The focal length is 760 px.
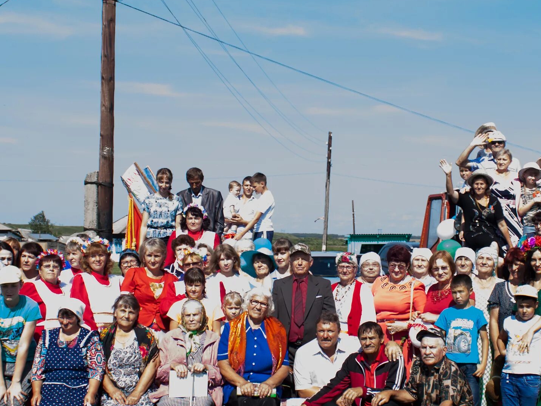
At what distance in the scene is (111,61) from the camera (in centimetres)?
1085

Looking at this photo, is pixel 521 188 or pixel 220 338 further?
pixel 521 188

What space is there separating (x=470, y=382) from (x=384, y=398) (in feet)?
2.48

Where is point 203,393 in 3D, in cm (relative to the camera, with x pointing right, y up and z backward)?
(-56, -162, -656)

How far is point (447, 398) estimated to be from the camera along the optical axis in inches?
233

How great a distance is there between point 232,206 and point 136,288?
2635 mm

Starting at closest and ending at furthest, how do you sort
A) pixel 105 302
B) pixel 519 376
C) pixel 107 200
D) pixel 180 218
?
pixel 519 376 → pixel 105 302 → pixel 180 218 → pixel 107 200

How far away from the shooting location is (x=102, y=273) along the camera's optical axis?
7.33 meters

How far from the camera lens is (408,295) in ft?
22.7

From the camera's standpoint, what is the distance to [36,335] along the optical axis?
22.4ft

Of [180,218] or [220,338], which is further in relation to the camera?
[180,218]

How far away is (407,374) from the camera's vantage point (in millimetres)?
6482

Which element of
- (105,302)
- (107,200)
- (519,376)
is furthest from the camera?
(107,200)

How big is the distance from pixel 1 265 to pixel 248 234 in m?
3.23

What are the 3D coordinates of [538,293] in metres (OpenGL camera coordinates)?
(2.21, -0.75, -6.17)

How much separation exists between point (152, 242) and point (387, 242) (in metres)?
6.47

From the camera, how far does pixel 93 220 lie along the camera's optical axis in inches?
412

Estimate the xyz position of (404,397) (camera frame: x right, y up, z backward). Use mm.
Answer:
(1094, -1584, -6159)

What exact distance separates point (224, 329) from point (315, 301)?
85 centimetres

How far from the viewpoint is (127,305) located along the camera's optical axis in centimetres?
654

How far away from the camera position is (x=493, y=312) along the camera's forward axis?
639 centimetres

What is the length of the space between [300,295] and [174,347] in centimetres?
120
